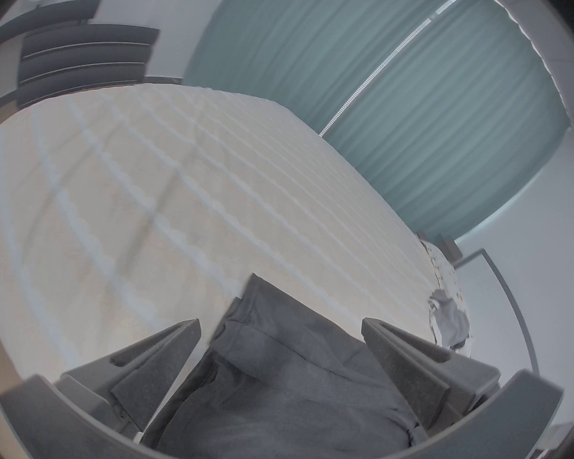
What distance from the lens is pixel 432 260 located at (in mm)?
1086

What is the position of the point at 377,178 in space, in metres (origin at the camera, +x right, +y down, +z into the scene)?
(0.771, -0.440, 1.389)

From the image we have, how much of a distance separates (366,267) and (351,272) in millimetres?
83

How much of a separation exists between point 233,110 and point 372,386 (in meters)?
0.776

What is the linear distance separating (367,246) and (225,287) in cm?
42.2

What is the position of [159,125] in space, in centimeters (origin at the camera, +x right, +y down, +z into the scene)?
(-24.4, -20.7, 26.5)

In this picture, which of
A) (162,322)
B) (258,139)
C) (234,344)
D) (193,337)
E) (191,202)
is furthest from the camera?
(258,139)

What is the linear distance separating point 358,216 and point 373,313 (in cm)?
33.6

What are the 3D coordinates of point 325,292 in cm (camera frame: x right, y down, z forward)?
(6.3, 10.0, 26.9)

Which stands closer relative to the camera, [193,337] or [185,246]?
[193,337]

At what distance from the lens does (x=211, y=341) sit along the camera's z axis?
0.139 metres

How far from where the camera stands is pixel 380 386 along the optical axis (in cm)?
19.8

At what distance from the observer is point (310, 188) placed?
1.522ft

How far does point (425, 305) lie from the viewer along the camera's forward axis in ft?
1.812

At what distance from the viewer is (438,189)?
1239 mm

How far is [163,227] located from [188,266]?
2.11 inches

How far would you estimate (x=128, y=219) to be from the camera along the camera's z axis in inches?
5.79

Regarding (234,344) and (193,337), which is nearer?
(193,337)

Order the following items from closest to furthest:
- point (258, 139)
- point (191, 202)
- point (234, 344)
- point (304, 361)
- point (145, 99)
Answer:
1. point (234, 344)
2. point (304, 361)
3. point (191, 202)
4. point (145, 99)
5. point (258, 139)

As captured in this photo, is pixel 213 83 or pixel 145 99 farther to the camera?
pixel 213 83

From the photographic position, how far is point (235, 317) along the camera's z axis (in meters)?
0.164

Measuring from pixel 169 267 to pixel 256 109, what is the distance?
758 millimetres

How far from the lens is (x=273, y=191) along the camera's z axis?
34.7 centimetres
